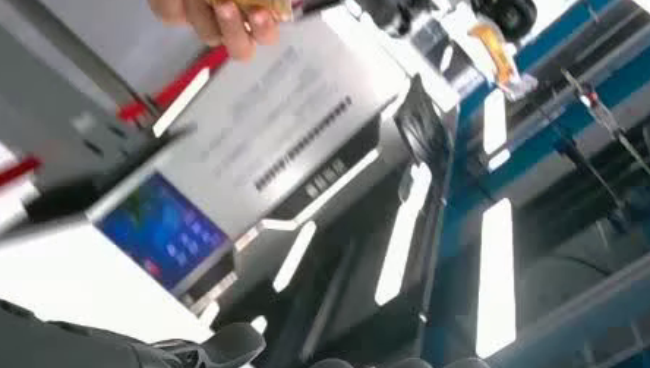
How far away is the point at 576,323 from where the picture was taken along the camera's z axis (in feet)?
7.935

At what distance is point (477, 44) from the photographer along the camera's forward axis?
206.2 centimetres

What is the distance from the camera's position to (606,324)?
2366mm

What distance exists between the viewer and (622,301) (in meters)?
2.314

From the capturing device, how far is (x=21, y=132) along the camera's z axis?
144.8 cm

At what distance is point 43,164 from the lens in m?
1.467

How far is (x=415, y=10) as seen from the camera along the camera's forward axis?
7.121 feet
